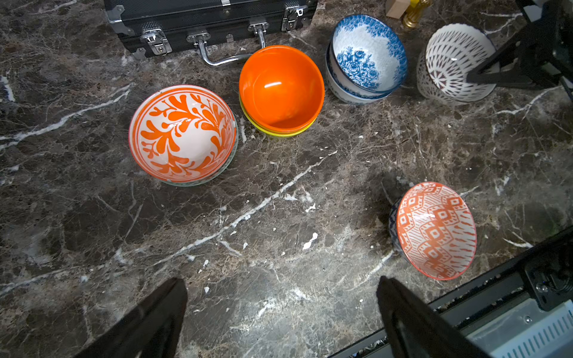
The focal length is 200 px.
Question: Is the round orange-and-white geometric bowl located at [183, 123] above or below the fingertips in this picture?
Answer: In the picture, the round orange-and-white geometric bowl located at [183, 123] is above the fingertips.

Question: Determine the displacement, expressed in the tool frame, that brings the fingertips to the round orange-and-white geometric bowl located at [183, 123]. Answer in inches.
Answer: It's 5 in to the left, 1 in up and 8 in forward in the gripper's frame.

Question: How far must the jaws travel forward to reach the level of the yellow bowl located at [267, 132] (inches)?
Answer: That'd be 7 in.

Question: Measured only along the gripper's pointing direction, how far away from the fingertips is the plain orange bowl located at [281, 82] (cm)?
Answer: It's 25 cm.

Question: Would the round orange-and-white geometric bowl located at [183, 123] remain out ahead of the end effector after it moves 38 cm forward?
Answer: no

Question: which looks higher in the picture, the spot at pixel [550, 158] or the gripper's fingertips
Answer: The spot at pixel [550, 158] is higher in the picture.

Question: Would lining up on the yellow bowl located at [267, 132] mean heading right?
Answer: no

